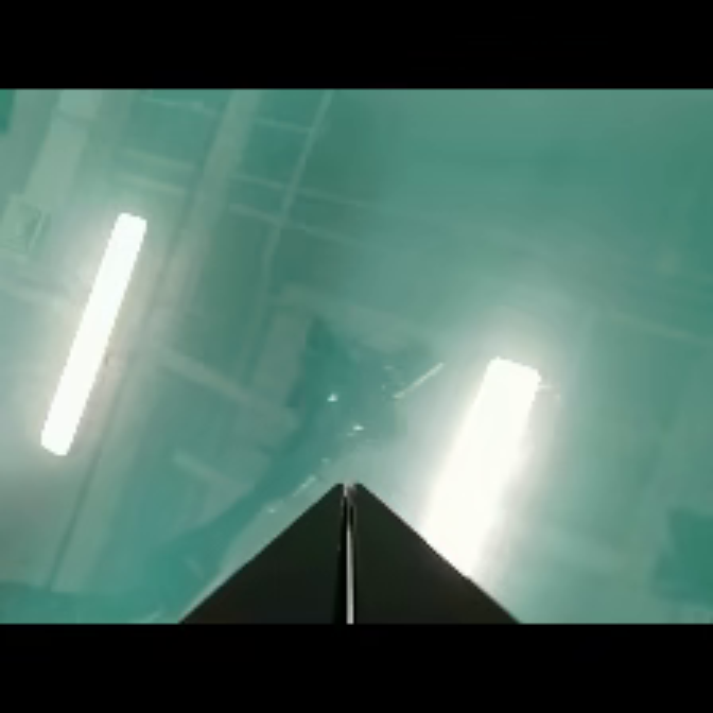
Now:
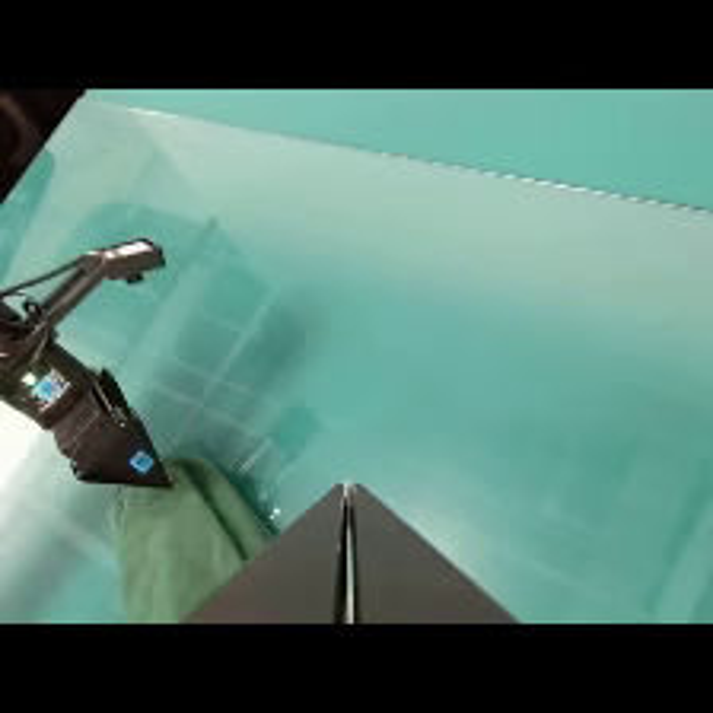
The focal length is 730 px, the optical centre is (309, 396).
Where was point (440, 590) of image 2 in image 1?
on the gripper
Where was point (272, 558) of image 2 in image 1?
on the gripper
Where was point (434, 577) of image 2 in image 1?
on the gripper
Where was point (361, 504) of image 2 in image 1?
on the gripper
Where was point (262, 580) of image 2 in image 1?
on the gripper
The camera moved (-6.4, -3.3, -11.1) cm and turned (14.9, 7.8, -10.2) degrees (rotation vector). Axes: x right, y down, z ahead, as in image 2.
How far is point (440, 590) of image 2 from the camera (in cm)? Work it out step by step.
Match in image 1: it moves with the camera, so can't triangulate
Depth: about 11.2 cm
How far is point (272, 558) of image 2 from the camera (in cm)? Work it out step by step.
Match in image 1: it moves with the camera, so can't triangulate
Depth: about 12.6 cm
